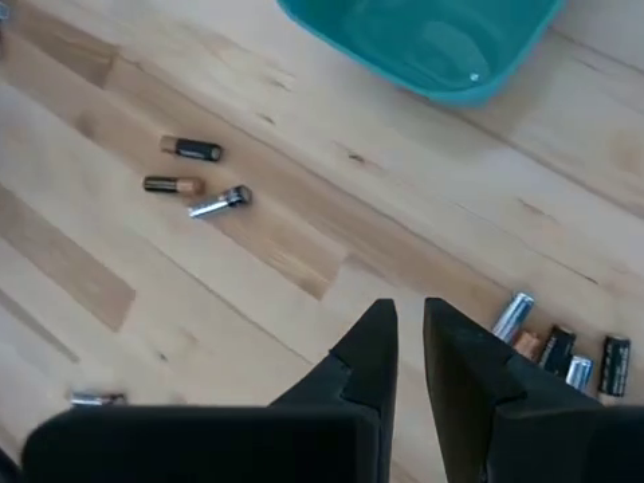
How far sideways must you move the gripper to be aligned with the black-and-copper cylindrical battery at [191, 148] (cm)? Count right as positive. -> -14.3
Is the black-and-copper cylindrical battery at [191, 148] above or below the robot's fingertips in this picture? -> above
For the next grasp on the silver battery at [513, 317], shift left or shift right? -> right
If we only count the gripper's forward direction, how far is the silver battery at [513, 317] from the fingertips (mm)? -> 139
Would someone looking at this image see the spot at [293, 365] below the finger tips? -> yes
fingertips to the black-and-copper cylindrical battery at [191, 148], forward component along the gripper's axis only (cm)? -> 24.2
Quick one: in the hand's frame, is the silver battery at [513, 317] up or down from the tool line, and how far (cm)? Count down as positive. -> 7.8
